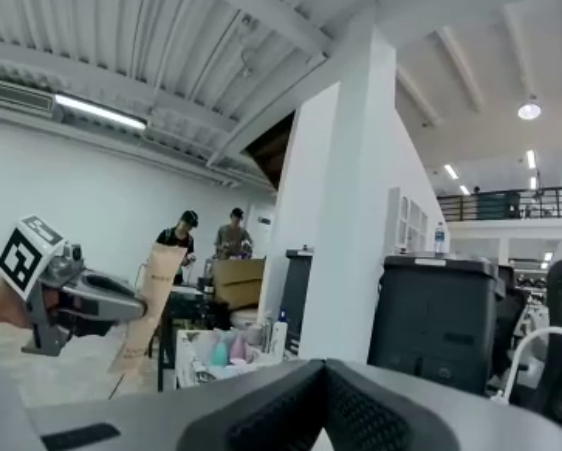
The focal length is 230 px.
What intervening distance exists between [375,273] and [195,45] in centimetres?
237.1

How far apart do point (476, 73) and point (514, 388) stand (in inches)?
241.61

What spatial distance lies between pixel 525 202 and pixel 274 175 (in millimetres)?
5584

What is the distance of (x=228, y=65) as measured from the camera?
2059 millimetres

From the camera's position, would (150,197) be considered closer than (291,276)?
No

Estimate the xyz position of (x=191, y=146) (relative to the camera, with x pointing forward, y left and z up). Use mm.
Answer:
(3784, 1496, 1302)

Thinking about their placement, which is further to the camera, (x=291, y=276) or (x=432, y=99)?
(x=432, y=99)

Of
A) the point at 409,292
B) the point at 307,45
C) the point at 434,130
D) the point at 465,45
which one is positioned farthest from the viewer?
the point at 434,130

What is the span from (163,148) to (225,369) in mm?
3941

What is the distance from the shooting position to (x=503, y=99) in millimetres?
3797

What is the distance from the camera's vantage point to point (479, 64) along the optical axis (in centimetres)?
340.3

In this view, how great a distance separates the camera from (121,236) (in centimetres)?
346.6

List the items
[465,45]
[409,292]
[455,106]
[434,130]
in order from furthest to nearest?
[434,130]
[455,106]
[465,45]
[409,292]

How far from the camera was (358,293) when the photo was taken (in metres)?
0.897

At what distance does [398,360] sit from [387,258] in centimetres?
47.3

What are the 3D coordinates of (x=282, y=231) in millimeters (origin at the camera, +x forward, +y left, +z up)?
(1813, -11, -47)

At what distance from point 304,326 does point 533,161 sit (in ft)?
21.349

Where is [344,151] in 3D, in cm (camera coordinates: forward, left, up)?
(102.2, -28.1, 34.4)

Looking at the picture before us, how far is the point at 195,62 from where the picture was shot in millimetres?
2062

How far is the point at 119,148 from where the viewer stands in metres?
3.349

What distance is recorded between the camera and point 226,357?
3.596 ft

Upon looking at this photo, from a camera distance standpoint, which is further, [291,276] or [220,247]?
[220,247]

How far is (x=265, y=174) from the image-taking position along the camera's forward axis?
3448mm
